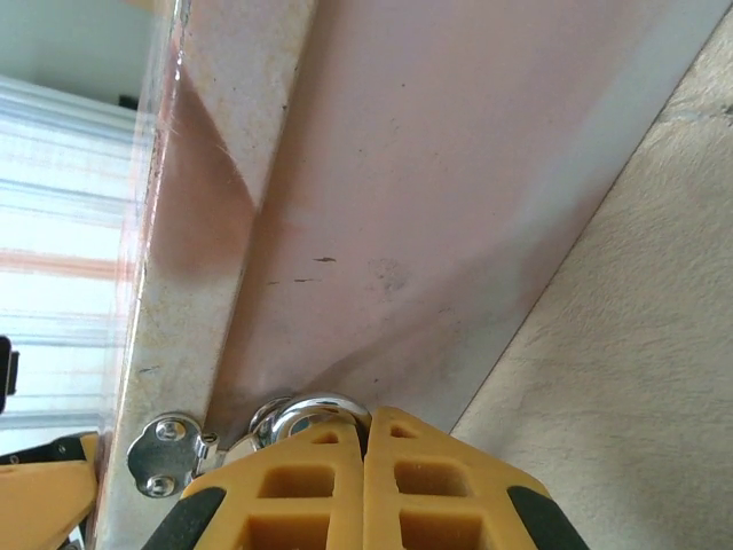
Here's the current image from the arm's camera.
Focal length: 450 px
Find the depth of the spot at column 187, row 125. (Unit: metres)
approximately 0.060 m

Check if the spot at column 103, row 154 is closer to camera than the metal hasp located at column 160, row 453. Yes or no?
no

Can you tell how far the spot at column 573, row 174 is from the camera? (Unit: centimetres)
approximately 9.0 cm

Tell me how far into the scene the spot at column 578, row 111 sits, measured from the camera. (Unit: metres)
approximately 0.083 m

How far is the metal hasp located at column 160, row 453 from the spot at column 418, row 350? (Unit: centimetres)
approximately 5.8 cm

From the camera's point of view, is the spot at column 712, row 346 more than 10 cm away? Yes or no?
no

